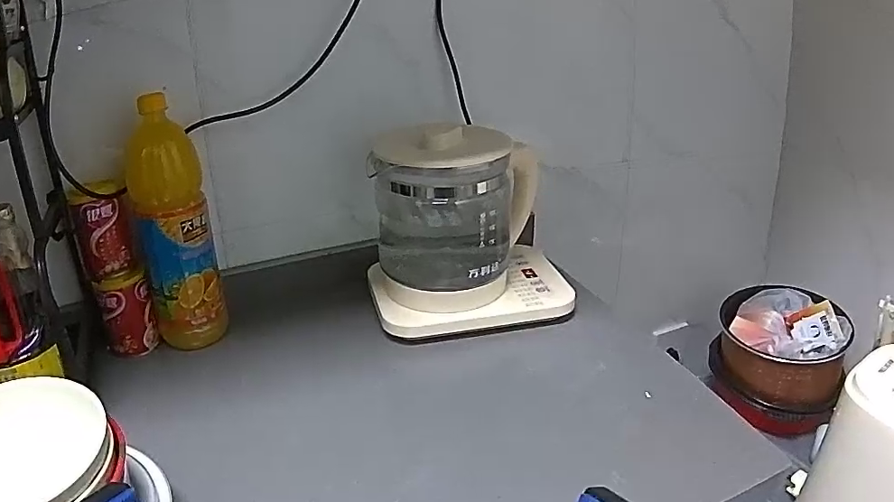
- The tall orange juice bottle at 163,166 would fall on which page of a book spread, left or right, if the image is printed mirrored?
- right
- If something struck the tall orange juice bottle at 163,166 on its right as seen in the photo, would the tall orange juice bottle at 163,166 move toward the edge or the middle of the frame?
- the edge
